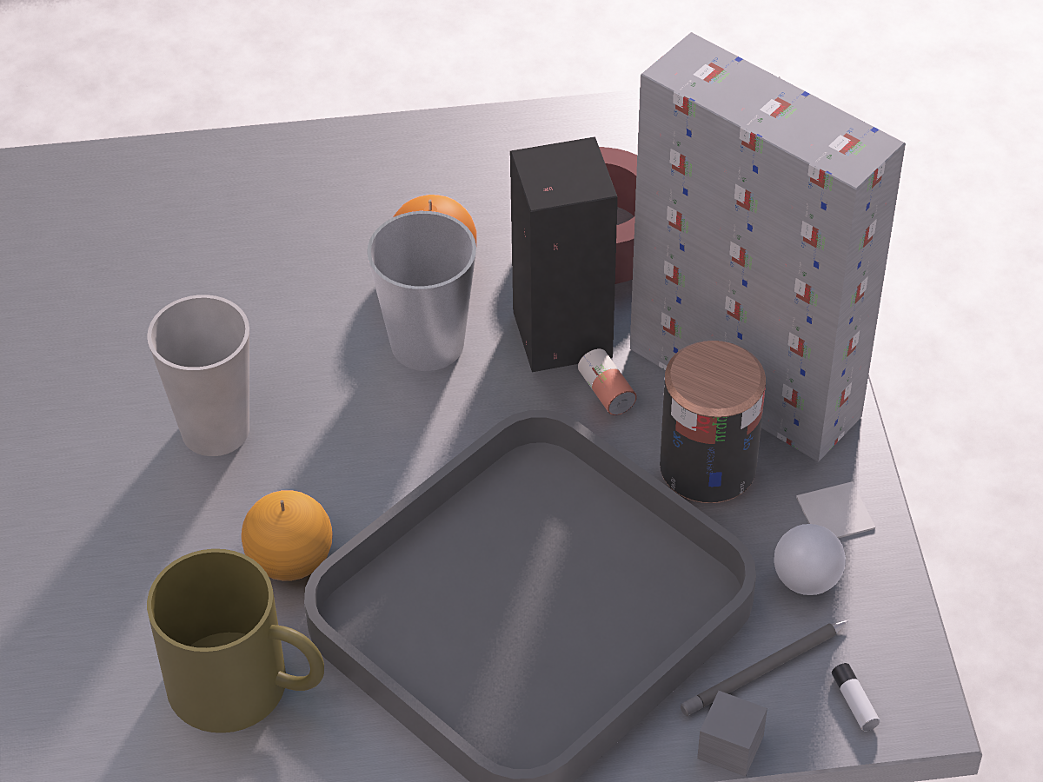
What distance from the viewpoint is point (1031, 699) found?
8.395 feet

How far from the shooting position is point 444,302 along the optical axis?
5.737 feet

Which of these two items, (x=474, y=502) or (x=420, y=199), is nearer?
(x=474, y=502)

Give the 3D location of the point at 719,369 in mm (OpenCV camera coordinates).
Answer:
(145, -16, 1670)

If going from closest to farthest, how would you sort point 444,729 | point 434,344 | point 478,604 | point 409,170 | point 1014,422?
point 444,729
point 478,604
point 434,344
point 409,170
point 1014,422

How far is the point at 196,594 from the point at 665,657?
0.337 m

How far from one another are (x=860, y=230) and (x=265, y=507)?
471 millimetres

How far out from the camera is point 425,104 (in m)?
3.214

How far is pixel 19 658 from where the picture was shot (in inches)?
64.68

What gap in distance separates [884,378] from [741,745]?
1385mm

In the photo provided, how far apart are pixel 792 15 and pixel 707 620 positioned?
1.843 meters

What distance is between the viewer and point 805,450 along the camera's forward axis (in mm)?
1754

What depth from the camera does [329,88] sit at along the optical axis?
323.9 centimetres

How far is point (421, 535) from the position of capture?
5.601 ft

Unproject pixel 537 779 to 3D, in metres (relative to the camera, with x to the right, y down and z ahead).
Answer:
(0.011, 0.263, 1.538)

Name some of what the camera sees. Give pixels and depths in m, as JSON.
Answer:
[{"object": "tray", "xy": [530, 601], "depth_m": 1.667}, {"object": "pen", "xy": [762, 667], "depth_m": 1.620}]

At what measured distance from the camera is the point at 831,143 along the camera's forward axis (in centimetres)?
155.9

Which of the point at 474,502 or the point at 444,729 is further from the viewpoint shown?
the point at 474,502
